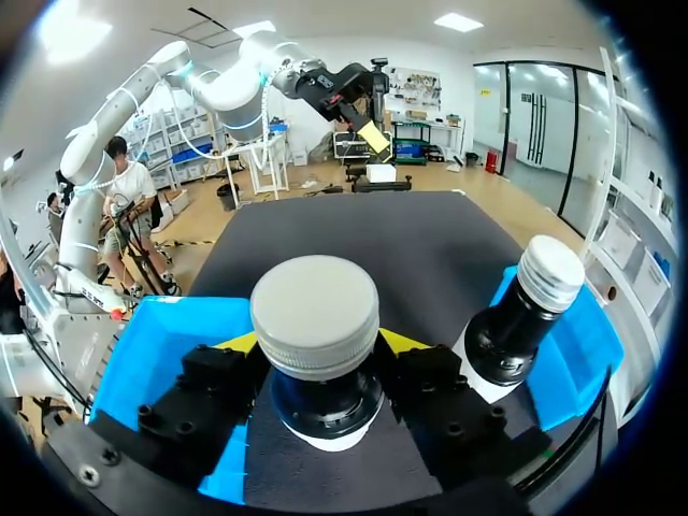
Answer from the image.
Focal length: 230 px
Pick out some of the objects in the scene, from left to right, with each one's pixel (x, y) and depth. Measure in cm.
1. white box: [180, 203]; 249.8 cm
2. white storage bin: [195, 171]; 351.0 cm
3. black trash can: [224, 192]; 222.3 cm
4. white box: [300, 157]; 369.2 cm
5. tool pegboard: [421, 89]; 319.1 cm
6. black trash can: [472, 158]; 340.1 cm
7. red fire extinguisher: [490, 165]; 325.5 cm

